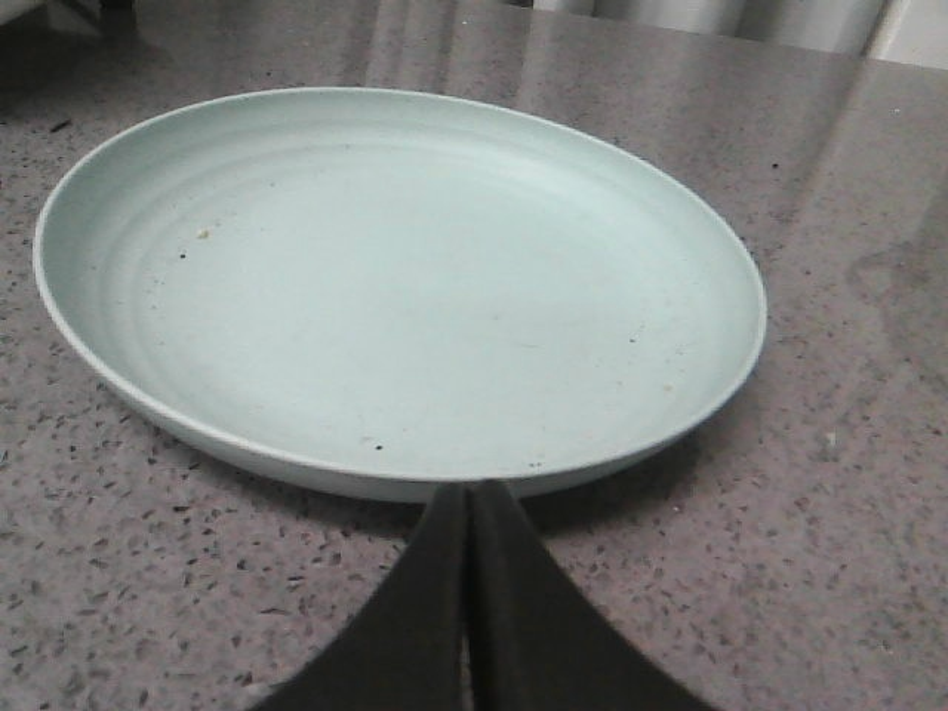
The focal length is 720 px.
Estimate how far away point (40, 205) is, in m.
0.241
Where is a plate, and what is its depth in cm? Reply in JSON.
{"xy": [363, 292], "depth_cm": 22.6}
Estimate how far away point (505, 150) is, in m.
0.294
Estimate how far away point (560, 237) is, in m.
0.266
